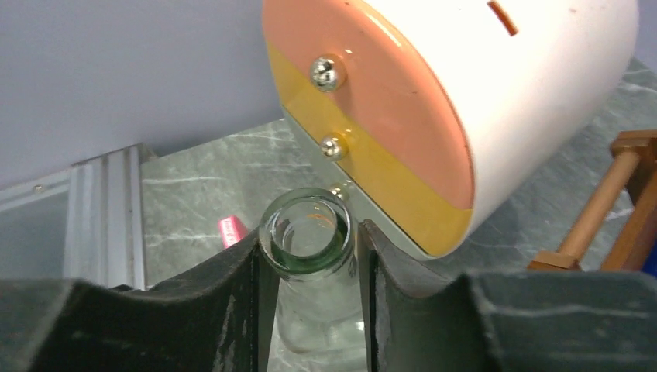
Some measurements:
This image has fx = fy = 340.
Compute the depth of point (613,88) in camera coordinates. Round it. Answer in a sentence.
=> Point (613,88) has a depth from the camera of 24 centimetres.
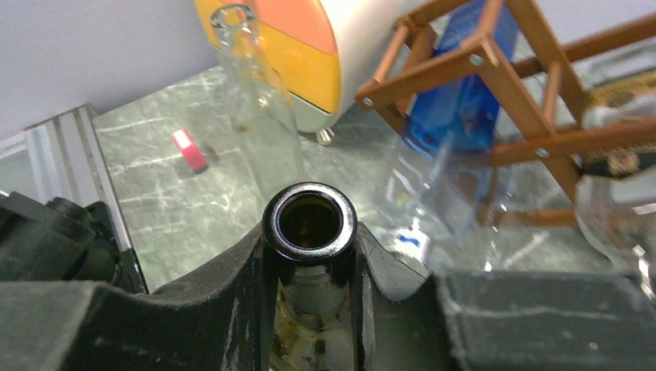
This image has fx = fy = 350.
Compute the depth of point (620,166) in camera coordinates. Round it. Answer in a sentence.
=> Point (620,166) has a depth from the camera of 26 centimetres.
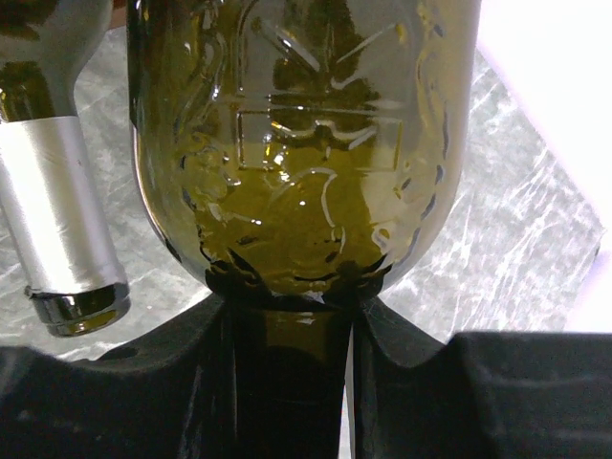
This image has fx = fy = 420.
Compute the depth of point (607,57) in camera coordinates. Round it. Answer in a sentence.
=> Point (607,57) has a depth from the camera of 29 centimetres.
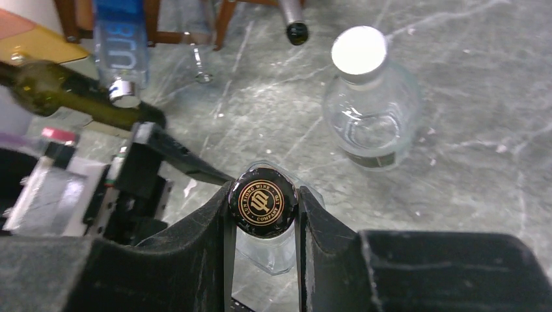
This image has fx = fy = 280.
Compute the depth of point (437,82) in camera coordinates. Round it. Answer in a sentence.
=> Point (437,82) has a depth from the camera of 37 centimetres.
